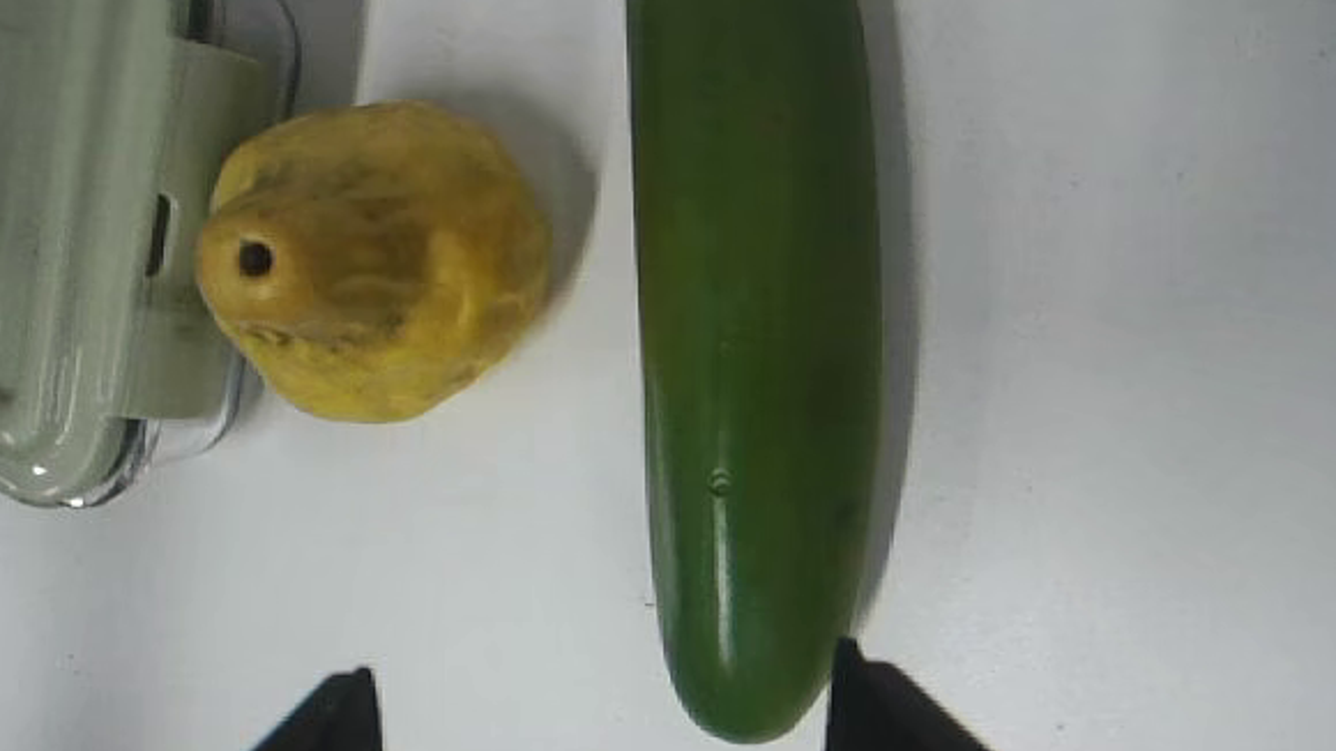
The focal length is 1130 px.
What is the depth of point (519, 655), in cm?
28.2
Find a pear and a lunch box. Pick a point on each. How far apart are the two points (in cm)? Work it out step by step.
Pear: at (376, 263), depth ≈ 21.0 cm
Lunch box: at (33, 222), depth ≈ 25.5 cm
Difference across the image ≈ 8.8 cm
Depth difference = 25.5 - 21.0 = 4.5 cm
Total distance = √(difference across the image² + depth difference²) = √(8.8² + 4.5²) = 9.9 cm
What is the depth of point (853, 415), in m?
0.214
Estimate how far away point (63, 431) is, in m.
0.260
